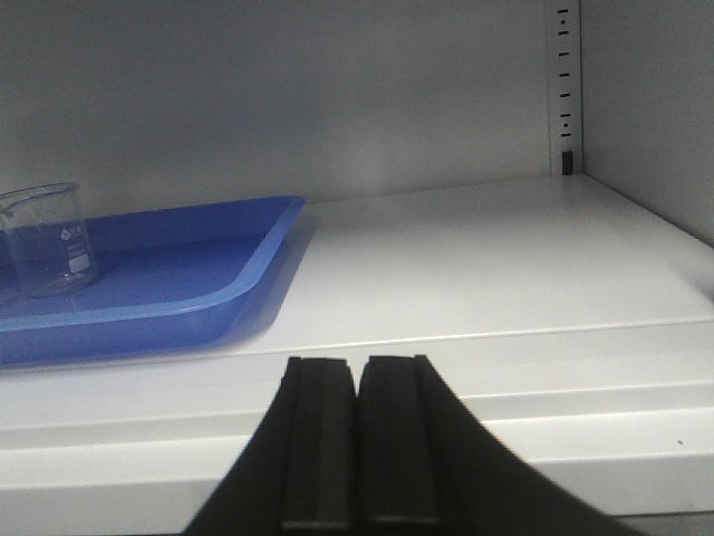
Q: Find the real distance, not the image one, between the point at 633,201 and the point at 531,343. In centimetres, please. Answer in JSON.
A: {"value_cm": 26.1}
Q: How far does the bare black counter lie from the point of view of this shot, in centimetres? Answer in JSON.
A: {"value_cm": null}
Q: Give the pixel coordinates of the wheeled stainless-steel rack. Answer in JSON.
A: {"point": null}
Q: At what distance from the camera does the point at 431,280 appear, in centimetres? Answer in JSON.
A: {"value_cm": 34.3}
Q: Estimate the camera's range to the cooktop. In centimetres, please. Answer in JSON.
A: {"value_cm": null}
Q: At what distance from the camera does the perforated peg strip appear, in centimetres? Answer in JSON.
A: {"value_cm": 56.1}
